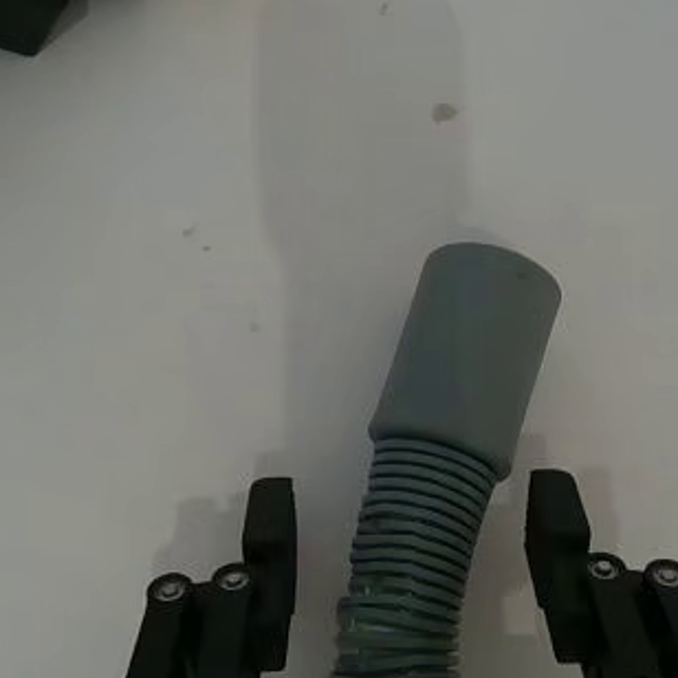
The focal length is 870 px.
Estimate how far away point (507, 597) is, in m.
0.166
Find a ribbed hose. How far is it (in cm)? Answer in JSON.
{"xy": [428, 491], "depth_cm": 15.7}
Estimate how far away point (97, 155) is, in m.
0.184
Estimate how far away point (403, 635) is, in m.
0.151
